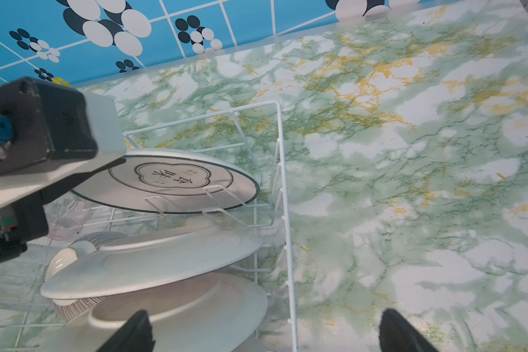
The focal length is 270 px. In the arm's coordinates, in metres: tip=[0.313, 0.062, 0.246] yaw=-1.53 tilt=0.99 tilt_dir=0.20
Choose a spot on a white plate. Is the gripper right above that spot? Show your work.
White plate: pixel (207, 311)
Spot straight below the gripper: (315, 326)
Error right in the image ≈ -0.075 m
Error up in the image ≈ 0.010 m
Image right, in the arm's axes = (cos(yaw), sin(yaw)) = (cos(-1.53), sin(-1.53)) = (0.041, -0.999)
Image up, in the arm's axes = (-sin(yaw), cos(yaw)) = (0.999, 0.041)
Move = error right × image right + error up × image up = -0.075 × (0.041, -0.999) + 0.010 × (0.999, 0.041) = (0.007, 0.075) m
Target = tip + move = (0.313, 0.062) + (0.007, 0.075) = (0.320, 0.137) m
Distance to move = √(0.007² + 0.075²) = 0.075 m
Lined up (within 0.02 m)? 0.075 ≥ 0.02, so no
